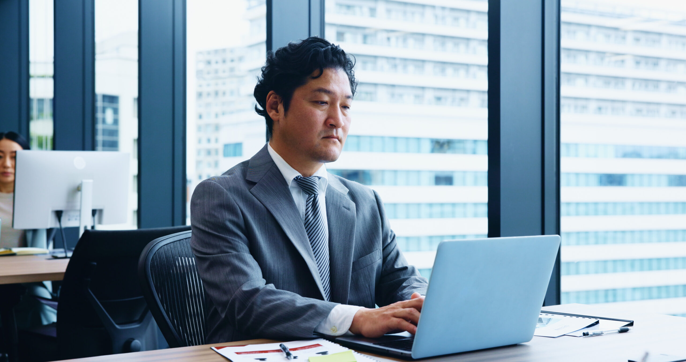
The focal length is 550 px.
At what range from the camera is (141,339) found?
7.39 ft

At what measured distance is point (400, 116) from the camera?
2.39 m

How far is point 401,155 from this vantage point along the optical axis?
2.40 m

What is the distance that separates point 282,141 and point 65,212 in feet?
6.30

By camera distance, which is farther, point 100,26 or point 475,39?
point 100,26

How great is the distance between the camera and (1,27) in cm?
538

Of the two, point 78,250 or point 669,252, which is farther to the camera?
point 78,250

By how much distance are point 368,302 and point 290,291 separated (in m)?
0.31

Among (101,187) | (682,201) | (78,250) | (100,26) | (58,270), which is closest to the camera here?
(682,201)

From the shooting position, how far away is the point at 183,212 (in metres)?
3.70

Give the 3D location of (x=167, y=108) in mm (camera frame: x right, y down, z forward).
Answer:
(-1178, -488, 3676)

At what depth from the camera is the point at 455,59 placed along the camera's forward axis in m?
2.16

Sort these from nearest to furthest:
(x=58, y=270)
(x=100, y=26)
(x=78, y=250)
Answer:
(x=78, y=250)
(x=58, y=270)
(x=100, y=26)

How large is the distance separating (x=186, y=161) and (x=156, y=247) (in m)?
2.40

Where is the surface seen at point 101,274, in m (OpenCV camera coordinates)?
(-0.93, 0.36, 2.12)

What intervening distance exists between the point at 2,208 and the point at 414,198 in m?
2.86

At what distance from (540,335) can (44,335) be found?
83.5 inches

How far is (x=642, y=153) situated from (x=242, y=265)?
46.3 inches

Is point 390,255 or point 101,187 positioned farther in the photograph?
point 101,187

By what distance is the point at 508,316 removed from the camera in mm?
1021

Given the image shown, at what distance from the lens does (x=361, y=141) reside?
8.18ft

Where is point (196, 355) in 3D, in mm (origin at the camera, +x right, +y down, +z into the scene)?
(-264, 312, 980)

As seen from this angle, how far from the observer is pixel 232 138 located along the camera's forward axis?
3432 millimetres
